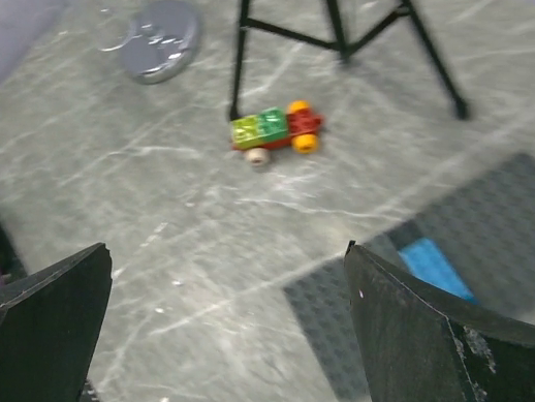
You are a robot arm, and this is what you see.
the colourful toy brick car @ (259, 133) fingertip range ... 355 mm.
